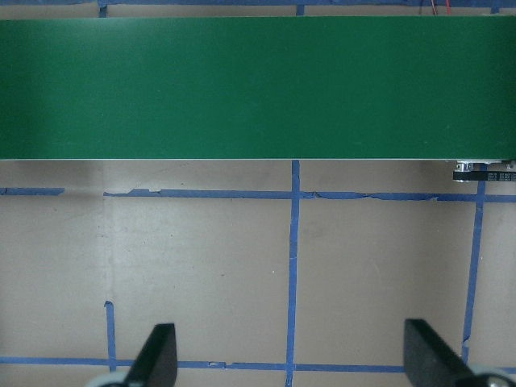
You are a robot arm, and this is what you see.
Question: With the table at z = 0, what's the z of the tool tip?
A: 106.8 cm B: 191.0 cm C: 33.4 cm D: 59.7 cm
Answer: C

